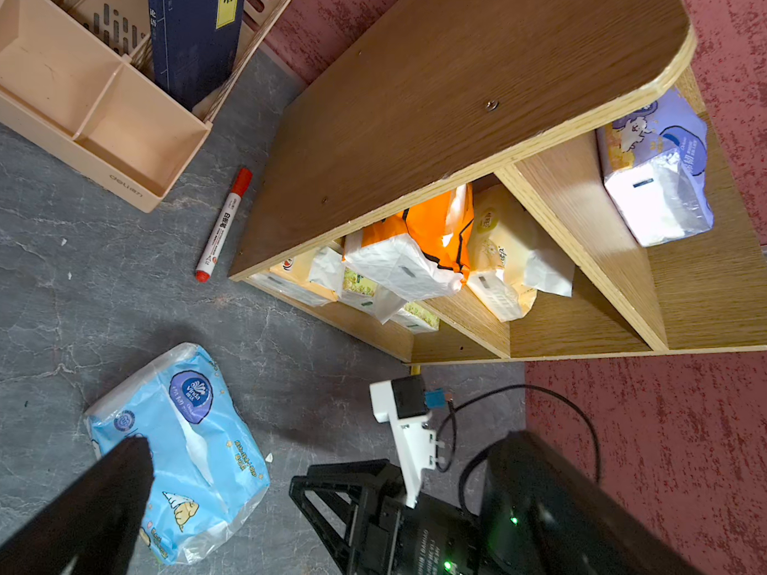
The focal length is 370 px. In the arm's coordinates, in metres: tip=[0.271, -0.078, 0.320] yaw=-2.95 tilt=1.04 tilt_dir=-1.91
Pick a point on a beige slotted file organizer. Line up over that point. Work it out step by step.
Beige slotted file organizer: pixel (36, 44)
Going straight down, the gripper lands at: (97, 414)
Error right in the picture ≈ -0.103 m
Error up in the picture ≈ 0.277 m
Picture right, in the arm's axes = (cos(yaw), sin(yaw)) = (cos(-2.95), sin(-2.95)) = (-0.982, -0.190)
Picture up, in the arm's axes = (-sin(yaw), cos(yaw)) = (0.190, -0.982)
Move = error right × picture right + error up × picture up = -0.103 × (-0.982, -0.190) + 0.277 × (0.190, -0.982) = (0.154, -0.252) m
New position = tip + move = (0.271, -0.078) + (0.154, -0.252) = (0.425, -0.330) m
Distance to move = √(0.154² + (-0.252)²) = 0.295 m
Lined up before the move (within 0.02 m)? 0.295 ≥ 0.02, so no
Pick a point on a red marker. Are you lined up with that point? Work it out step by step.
Red marker: pixel (217, 240)
Going straight down, the gripper lands at: (97, 414)
Error right in the picture ≈ 0.088 m
Error up in the picture ≈ 0.164 m
Picture right, in the arm's axes = (cos(yaw), sin(yaw)) = (cos(-2.95), sin(-2.95)) = (-0.982, -0.190)
Picture up, in the arm's axes = (-sin(yaw), cos(yaw)) = (0.190, -0.982)
Move = error right × picture right + error up × picture up = 0.088 × (-0.982, -0.190) + 0.164 × (0.190, -0.982) = (-0.055, -0.178) m
New position = tip + move = (0.271, -0.078) + (-0.055, -0.178) = (0.216, -0.256) m
Distance to move = √((-0.055)² + (-0.178)²) = 0.186 m
Lined up (within 0.02 m)? 0.186 ≥ 0.02, so no
